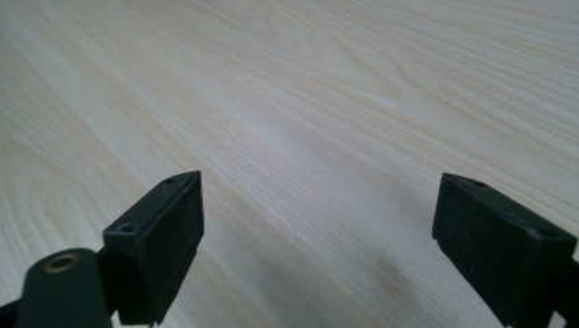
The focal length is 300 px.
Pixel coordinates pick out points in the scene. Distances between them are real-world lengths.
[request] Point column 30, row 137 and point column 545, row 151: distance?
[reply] 10.8 inches
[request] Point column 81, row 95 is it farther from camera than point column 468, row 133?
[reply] yep
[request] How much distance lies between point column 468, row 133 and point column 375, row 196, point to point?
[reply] 2.5 inches
